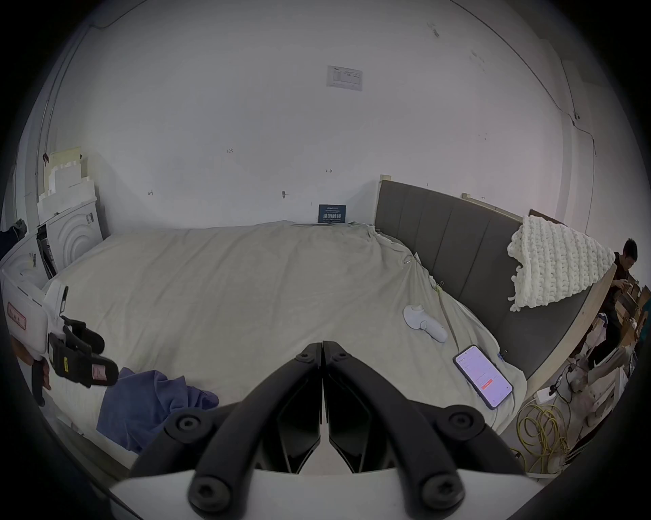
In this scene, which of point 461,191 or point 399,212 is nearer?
point 399,212

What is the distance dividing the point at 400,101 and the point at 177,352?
1.615m

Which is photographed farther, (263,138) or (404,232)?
(263,138)

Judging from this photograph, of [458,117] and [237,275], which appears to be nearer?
[237,275]

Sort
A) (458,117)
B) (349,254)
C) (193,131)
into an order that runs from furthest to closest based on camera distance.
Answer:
(458,117)
(193,131)
(349,254)

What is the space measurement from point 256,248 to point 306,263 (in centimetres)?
25.1

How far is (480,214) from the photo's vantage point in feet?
1.369

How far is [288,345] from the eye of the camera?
380 millimetres

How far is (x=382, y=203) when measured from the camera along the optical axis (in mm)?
1053

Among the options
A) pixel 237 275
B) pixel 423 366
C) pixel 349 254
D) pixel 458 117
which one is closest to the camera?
pixel 423 366

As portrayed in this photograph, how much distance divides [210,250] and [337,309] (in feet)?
2.015

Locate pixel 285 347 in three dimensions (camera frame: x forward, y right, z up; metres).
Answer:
(0.374, -0.086, -0.184)

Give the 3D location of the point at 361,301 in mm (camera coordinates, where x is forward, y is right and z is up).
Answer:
(508, 97, -112)

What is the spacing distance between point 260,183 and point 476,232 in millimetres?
1104

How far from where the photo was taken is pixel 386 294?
0.537m

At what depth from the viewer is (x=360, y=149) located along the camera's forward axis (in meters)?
1.058

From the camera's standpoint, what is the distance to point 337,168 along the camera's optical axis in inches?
43.14

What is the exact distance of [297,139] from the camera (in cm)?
98.2

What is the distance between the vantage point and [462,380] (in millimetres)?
288

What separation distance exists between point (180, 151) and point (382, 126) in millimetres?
1301

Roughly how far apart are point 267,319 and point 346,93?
1.264 m

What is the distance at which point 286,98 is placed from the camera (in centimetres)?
84.6

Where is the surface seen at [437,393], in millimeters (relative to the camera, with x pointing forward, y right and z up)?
(276, 218, -260)
